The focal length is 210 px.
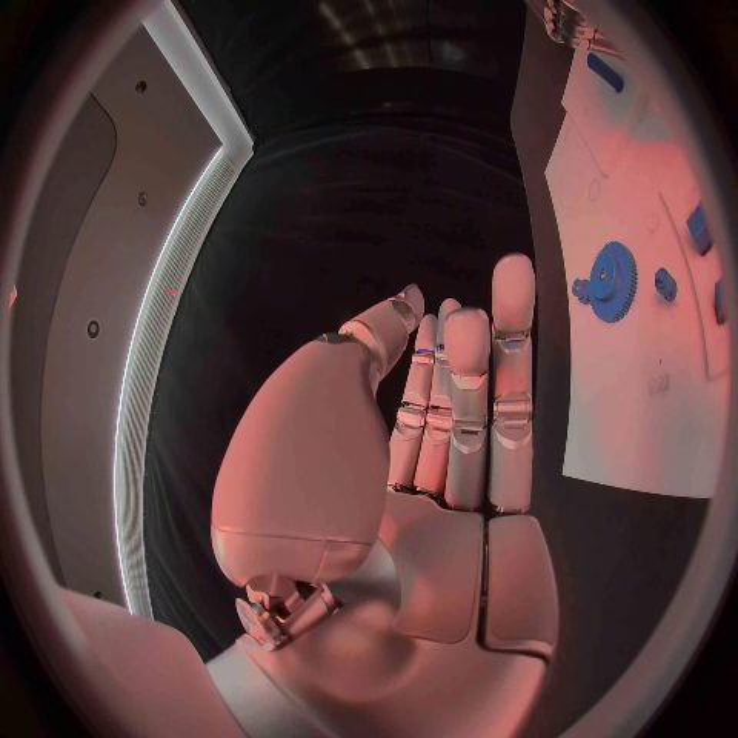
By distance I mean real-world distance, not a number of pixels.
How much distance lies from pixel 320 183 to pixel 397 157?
391mm

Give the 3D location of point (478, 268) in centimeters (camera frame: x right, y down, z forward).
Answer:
(37.3, -28.8, 63.8)

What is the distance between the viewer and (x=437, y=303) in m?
0.639

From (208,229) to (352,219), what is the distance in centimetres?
107.5

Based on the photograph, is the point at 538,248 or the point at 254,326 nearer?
the point at 538,248

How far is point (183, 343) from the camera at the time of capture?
2.809 feet

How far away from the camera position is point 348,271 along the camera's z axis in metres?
0.726

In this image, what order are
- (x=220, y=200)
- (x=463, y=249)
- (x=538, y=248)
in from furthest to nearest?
(x=220, y=200)
(x=463, y=249)
(x=538, y=248)

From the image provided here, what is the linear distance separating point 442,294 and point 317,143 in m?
1.100

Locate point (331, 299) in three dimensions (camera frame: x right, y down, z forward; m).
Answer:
(-0.142, -0.207, 0.717)

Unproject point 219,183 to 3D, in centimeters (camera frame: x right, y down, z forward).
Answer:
(-104.3, -103.3, 98.3)

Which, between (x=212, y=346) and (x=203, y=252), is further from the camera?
(x=203, y=252)

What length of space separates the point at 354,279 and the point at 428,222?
34.0cm

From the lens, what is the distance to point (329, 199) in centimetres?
82.7

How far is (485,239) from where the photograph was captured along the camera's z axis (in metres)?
0.655

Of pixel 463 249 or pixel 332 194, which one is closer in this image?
pixel 463 249

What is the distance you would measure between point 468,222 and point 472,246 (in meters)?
0.102

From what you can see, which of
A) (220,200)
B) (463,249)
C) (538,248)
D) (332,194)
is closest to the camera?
(538,248)

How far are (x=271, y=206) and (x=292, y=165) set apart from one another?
28.1 centimetres

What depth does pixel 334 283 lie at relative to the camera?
727mm

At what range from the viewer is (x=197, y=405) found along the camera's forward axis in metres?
0.754

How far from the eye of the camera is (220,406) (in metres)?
0.726

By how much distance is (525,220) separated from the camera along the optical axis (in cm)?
63.9
